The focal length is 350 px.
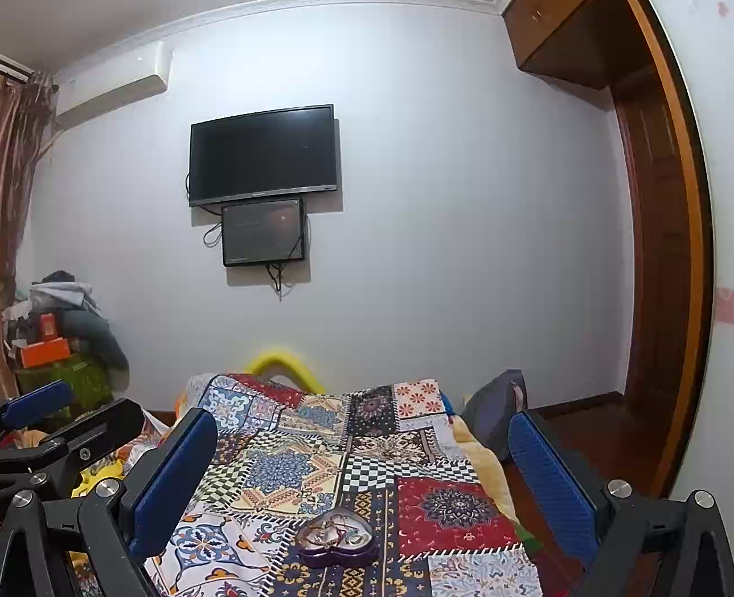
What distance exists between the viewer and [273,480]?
52.3 cm

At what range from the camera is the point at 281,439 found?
2.482 ft

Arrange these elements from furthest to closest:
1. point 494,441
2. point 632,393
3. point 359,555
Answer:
1. point 632,393
2. point 494,441
3. point 359,555

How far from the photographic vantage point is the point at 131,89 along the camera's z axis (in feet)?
4.567

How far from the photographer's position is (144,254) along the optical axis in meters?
1.568

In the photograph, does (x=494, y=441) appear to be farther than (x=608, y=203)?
No

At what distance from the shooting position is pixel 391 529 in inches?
15.63

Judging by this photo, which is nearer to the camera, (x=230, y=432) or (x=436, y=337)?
(x=230, y=432)

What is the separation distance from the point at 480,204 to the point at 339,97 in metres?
0.886

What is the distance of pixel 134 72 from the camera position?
4.345 ft

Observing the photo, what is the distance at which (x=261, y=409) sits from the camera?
2.735 ft

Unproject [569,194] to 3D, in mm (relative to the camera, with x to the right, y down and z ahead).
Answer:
(1122, -587, 1667)

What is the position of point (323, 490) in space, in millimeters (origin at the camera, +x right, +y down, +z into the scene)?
(-68, 305, 499)

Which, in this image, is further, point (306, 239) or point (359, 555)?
point (306, 239)

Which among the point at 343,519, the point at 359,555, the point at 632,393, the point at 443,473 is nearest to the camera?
the point at 359,555

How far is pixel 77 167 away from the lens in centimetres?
148.0

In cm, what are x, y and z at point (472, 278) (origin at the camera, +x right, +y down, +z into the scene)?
(51.8, -10.1, 168.0)

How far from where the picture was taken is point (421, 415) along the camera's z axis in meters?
0.891

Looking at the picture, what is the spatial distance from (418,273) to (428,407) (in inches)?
33.72

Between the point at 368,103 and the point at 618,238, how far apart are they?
5.331ft

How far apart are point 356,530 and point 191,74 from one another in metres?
2.136

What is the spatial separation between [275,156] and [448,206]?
33.60 inches

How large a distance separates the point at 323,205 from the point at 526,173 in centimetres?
106.8
